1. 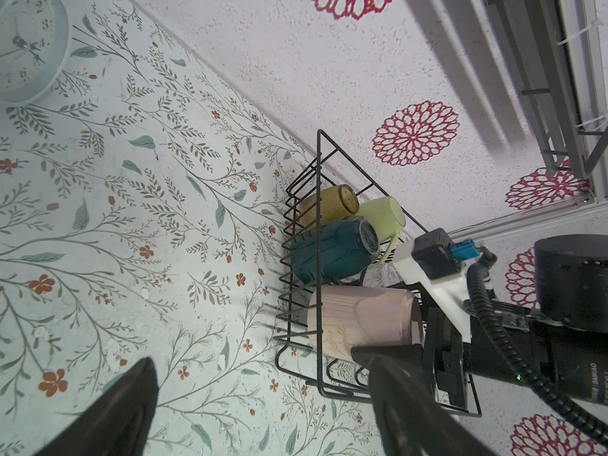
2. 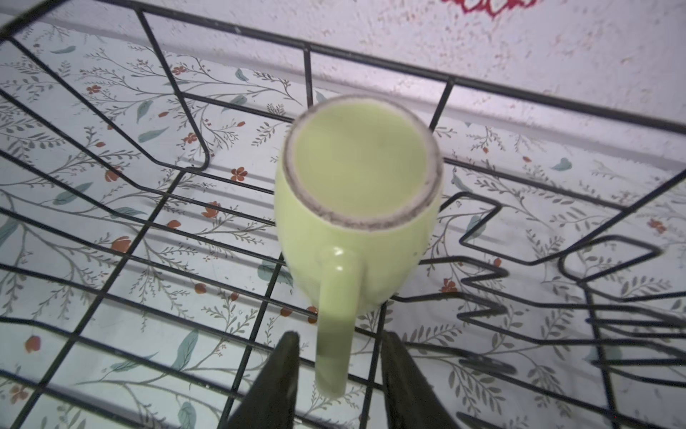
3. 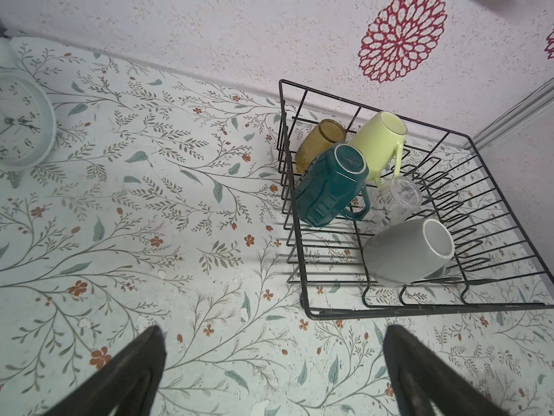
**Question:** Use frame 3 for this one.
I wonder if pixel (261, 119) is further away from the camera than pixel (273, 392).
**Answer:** Yes.

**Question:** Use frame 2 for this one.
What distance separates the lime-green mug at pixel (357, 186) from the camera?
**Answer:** 81 mm.

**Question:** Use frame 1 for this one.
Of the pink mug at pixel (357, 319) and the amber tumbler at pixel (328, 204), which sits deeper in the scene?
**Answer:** The amber tumbler.

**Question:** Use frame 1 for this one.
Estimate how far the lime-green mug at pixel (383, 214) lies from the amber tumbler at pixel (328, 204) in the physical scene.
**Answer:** 113 mm.

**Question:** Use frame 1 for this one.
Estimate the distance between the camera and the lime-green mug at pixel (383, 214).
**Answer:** 462 mm.

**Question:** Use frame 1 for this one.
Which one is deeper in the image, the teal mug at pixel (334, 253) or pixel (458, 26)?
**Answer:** Pixel (458, 26).

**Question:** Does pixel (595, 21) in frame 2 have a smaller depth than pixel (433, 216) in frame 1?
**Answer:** Yes.

